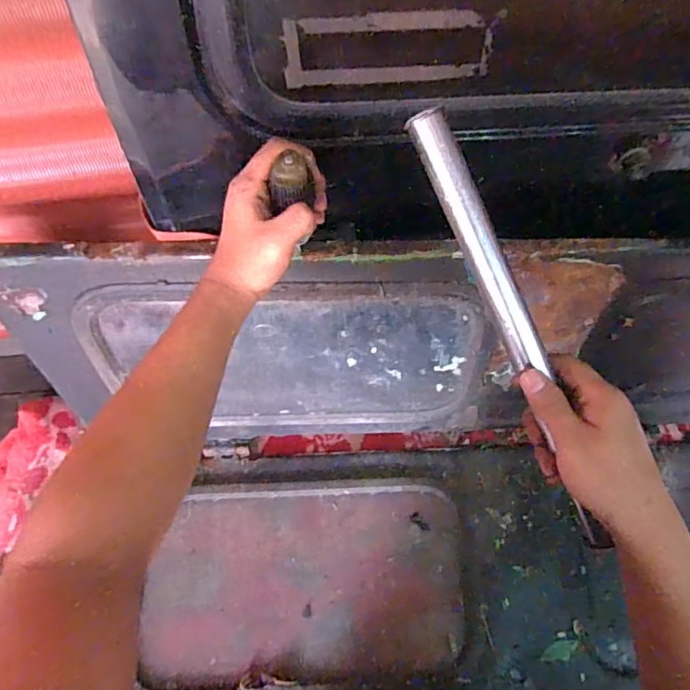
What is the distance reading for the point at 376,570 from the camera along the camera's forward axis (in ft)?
2.31

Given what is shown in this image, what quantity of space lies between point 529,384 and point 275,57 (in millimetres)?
292

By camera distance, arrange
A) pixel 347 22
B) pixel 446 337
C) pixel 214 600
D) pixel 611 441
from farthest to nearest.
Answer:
pixel 214 600 → pixel 446 337 → pixel 347 22 → pixel 611 441

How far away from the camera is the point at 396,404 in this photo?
71.5 cm

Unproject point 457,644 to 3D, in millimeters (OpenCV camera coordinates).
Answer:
(149, 390, 660)

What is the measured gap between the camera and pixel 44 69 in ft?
1.49

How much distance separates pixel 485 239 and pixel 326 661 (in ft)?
1.87

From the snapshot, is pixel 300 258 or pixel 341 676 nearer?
pixel 300 258

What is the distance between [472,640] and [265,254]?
0.58 m

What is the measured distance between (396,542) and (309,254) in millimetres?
434

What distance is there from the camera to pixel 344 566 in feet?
2.33

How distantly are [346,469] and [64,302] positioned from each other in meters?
0.42

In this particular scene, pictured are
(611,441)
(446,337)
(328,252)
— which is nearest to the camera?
(611,441)

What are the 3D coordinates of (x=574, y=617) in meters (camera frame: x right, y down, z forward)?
(0.308, 0.363, 0.661)

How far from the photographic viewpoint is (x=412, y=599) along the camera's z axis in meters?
0.69

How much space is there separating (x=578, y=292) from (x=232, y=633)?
596 millimetres

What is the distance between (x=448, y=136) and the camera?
33.2cm

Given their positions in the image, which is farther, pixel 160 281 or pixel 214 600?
pixel 214 600

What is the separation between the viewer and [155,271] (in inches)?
20.98

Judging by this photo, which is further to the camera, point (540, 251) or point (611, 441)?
point (540, 251)

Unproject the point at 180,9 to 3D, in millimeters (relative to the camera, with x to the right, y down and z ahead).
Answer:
(-102, -213, 344)

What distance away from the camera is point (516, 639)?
2.178 feet

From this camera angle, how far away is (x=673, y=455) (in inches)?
29.61
